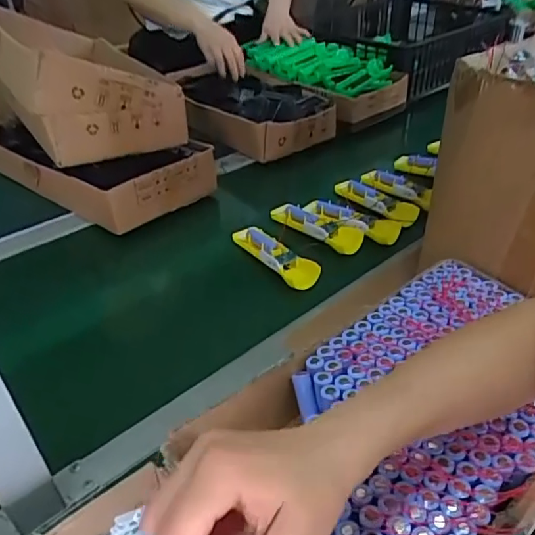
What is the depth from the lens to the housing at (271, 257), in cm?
76.2
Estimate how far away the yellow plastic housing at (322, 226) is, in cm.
82.2
